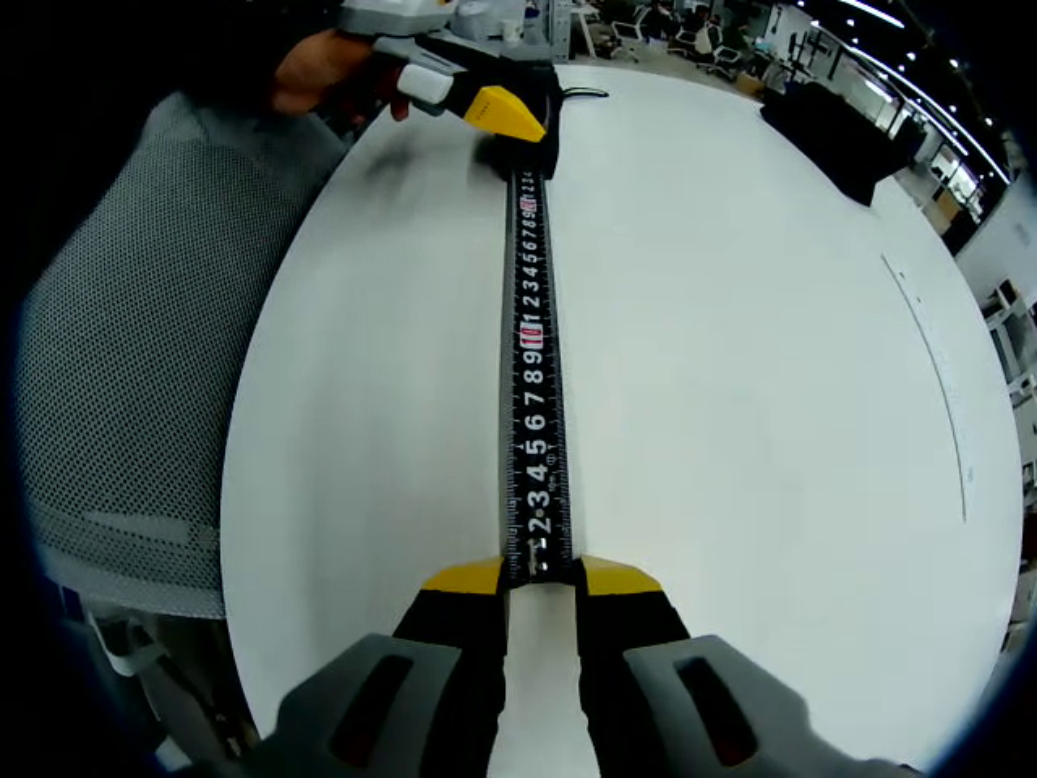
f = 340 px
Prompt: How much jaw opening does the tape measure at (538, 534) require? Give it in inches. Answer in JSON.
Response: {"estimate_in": 1.0}

